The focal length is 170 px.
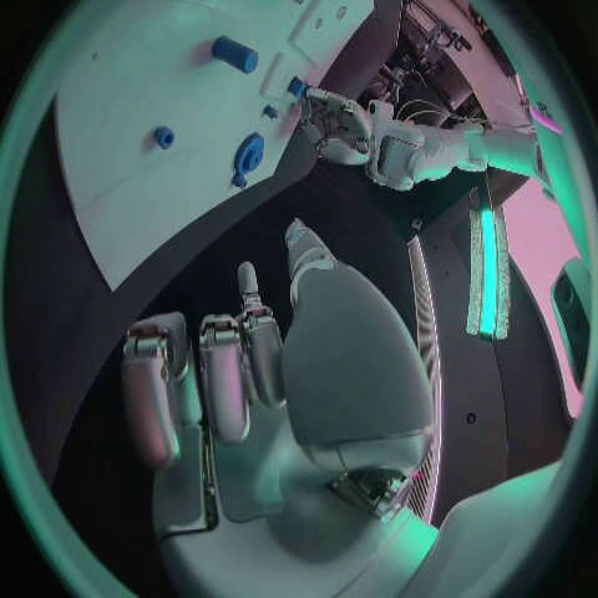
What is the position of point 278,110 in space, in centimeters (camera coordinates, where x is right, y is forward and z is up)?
(-2.6, 20.5, 24.4)

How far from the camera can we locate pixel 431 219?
6.466ft

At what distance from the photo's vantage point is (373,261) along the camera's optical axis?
1456 mm

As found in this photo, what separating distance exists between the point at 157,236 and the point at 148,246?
1.5cm

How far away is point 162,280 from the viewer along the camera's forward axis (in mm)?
242

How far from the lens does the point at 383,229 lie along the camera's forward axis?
188.0cm

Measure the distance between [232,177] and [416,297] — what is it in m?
2.13

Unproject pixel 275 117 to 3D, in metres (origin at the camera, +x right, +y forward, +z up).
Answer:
(-0.028, 0.191, 0.213)

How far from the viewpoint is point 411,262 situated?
80.29 inches

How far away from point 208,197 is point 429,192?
2.99 m

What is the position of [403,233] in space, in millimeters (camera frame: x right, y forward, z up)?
(1612, 2119, 776)

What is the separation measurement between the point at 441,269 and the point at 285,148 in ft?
7.25

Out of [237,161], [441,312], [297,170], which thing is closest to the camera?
[237,161]

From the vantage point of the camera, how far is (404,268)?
183.8cm

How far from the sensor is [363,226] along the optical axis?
1.60 meters

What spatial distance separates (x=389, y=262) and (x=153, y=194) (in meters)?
1.94

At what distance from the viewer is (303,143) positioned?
1.357 ft

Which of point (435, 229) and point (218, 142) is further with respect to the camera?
point (435, 229)

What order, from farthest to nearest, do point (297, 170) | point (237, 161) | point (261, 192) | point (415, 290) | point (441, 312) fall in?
point (415, 290), point (441, 312), point (297, 170), point (261, 192), point (237, 161)

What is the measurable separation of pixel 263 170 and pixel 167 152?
0.838ft

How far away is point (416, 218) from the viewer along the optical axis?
2022 millimetres

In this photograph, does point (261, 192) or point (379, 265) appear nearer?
point (261, 192)

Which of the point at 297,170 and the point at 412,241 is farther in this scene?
the point at 412,241
